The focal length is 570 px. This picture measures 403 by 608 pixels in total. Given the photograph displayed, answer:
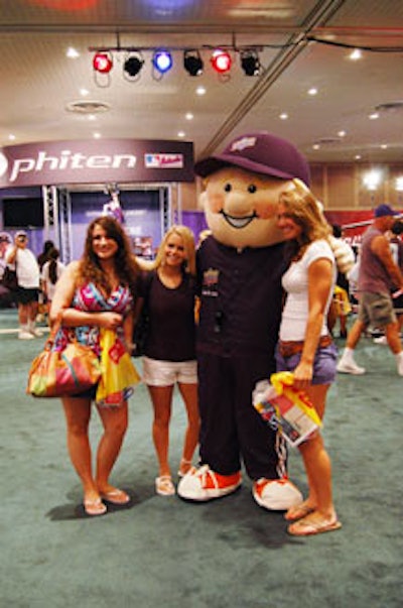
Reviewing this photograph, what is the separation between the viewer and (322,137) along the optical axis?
12.3m

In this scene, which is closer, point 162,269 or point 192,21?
point 162,269

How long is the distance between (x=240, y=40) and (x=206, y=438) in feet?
17.8

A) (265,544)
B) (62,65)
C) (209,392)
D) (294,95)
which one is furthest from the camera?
(294,95)

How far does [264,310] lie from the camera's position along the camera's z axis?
246cm

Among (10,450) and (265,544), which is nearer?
(265,544)

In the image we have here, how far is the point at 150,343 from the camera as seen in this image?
8.59 feet

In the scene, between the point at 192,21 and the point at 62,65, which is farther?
the point at 62,65

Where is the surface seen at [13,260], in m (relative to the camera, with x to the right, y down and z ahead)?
(-2.38, -0.55, 7.28)

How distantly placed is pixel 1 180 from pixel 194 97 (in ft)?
10.8

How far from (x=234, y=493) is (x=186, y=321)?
84 cm

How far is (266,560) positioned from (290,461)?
981mm

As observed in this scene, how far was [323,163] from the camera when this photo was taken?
15539 millimetres

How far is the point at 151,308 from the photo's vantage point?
2.58m

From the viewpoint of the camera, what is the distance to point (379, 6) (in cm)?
577

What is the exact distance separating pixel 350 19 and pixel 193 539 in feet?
18.9

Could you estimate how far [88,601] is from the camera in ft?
6.15

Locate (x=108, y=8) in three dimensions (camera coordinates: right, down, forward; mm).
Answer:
(-915, -2899, 5641)

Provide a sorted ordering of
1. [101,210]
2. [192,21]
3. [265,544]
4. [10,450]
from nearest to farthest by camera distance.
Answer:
[265,544]
[10,450]
[192,21]
[101,210]

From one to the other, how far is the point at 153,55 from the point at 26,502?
5623 millimetres

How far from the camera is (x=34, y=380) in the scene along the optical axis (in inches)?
90.4

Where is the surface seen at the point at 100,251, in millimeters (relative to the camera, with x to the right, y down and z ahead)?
(-430, -222, 2438)

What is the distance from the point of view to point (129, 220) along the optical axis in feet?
37.1
